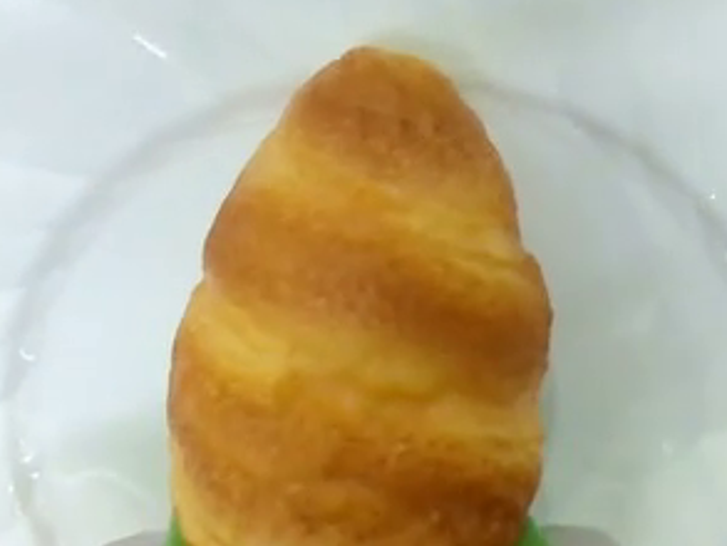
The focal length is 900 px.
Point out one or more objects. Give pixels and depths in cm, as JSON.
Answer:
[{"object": "bread", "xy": [358, 366], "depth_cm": 10.4}, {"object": "round white plate", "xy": [3, 244], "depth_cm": 14.3}]

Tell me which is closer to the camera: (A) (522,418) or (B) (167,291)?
(A) (522,418)

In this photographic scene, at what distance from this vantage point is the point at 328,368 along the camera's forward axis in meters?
0.104

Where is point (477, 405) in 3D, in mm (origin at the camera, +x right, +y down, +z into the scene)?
(14, 16, 108)

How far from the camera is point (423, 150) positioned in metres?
0.107

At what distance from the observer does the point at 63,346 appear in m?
0.150

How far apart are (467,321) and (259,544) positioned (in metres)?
0.037

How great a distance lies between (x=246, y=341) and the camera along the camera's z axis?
0.108 meters

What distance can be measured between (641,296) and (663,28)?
0.139 feet

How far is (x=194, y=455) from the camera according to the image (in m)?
0.110

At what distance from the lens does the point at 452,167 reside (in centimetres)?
10.8

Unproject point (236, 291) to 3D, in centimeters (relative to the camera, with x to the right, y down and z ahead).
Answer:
(-1.6, 0.2, 10.9)

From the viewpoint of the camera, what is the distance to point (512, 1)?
0.395ft

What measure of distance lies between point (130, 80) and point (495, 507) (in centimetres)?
8.2

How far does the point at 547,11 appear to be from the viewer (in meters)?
0.120

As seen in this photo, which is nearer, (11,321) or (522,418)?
(522,418)
